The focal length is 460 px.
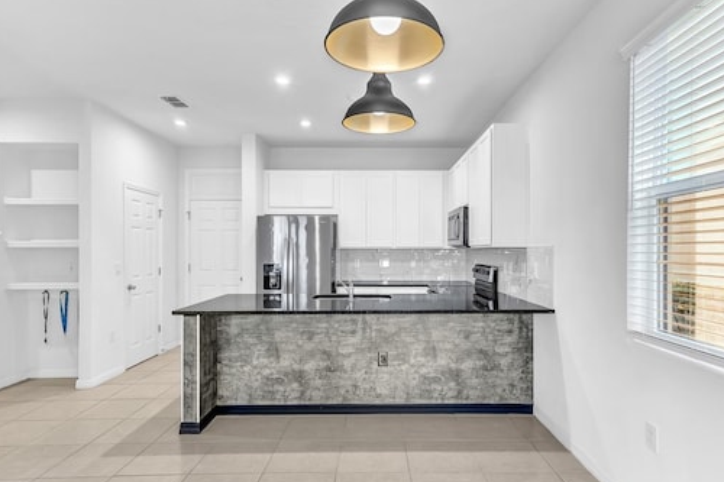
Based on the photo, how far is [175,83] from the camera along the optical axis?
12.8 feet

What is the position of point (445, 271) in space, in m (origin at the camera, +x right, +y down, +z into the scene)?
(1.10, 0.40, 6.00)

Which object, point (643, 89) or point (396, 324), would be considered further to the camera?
point (396, 324)

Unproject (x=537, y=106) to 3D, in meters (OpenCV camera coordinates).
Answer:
(1.32, -1.01, 3.44)

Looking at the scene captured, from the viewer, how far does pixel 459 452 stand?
2857 millimetres

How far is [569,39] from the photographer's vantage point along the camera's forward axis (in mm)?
2917

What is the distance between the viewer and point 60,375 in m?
4.79

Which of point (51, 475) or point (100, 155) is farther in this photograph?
point (100, 155)

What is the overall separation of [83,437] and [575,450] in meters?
3.24

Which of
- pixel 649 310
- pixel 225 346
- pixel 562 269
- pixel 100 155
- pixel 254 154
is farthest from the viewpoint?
pixel 254 154

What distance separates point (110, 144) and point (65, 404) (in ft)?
8.07

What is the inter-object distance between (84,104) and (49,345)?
7.98 ft

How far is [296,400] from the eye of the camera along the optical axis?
3574 millimetres

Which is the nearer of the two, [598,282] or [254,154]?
[598,282]

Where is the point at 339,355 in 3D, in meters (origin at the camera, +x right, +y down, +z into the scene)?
(-0.17, 0.90, 3.60)

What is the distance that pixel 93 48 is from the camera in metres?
3.27

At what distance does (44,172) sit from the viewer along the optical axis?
15.9 ft

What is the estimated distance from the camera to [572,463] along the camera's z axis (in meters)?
2.67

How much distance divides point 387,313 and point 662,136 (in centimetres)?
187

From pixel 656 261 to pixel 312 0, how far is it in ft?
7.23

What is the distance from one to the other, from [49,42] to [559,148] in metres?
3.47

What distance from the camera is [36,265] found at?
4783 mm

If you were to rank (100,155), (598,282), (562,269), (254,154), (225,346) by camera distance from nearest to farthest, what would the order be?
1. (598,282)
2. (562,269)
3. (225,346)
4. (100,155)
5. (254,154)
